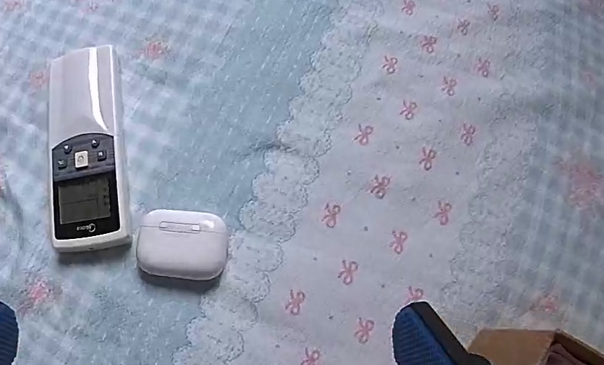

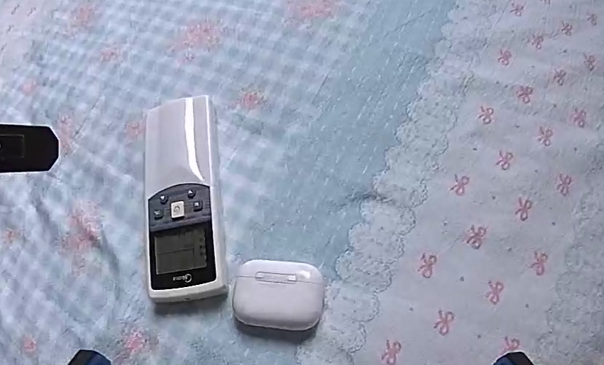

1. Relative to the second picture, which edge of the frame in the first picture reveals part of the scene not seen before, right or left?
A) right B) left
A) right
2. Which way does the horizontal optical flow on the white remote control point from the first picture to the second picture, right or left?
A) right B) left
A) right
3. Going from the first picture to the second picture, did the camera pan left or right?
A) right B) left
B) left
